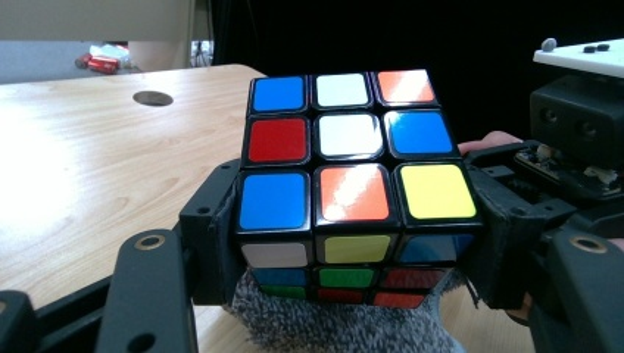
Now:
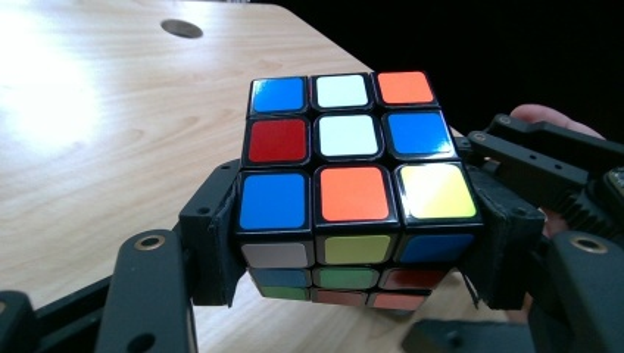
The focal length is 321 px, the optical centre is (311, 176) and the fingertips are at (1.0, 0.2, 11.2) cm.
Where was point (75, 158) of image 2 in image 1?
[68, 232]
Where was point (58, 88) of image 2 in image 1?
[44, 171]
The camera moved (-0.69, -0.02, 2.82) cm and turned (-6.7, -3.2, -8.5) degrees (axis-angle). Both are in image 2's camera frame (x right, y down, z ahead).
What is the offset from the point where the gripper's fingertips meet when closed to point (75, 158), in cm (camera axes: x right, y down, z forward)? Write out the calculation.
In image 1: (68, 232)
Lens distortion: small
With the camera's turn undone = (68, 232) rotated by (6.7, 3.2, 8.5) degrees = (94, 159)
Disparity in x = 94 - 75 = 19 px
Pixels from centre = 94 - 311 = -217 px
Depth = (focal length * move right - pixels from centre * move ahead) / disparity = (321 * (-0.69) - (-217) * 2.82) / 19 = (-221.49 - (-611.94)) / 19 = 390.45 / 19 = 20.6 cm
Right of the camera ~ -15.3 cm
Down from the camera ~ -1.2 cm
Offset = (right, down, depth) - fingertips = (-15.3, -1.2, 20.6) - (1.0, 0.2, 11.2) = (-16.3, -1.4, 9.4) cm
Is that point where the fingertips would close? no
